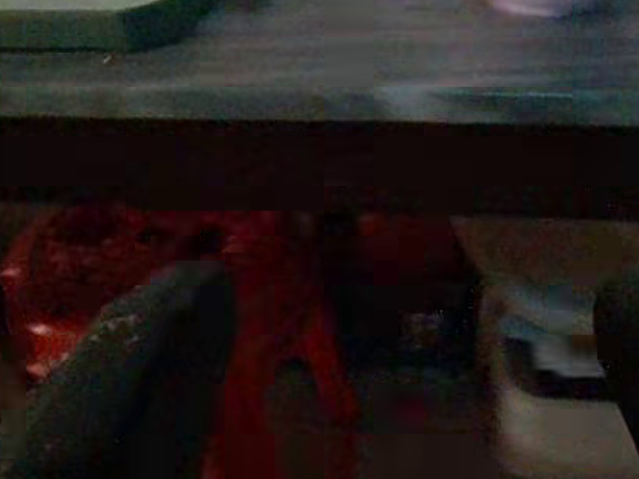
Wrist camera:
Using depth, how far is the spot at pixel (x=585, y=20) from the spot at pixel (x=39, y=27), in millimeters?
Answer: 295mm.
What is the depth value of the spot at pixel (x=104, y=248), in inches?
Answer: 23.4in.
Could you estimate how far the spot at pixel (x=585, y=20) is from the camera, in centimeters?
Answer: 34.1cm.
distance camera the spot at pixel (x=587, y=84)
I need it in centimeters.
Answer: 28.5cm.
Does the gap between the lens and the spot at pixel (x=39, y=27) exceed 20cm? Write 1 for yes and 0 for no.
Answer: 1
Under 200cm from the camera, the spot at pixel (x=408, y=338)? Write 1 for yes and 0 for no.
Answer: 1
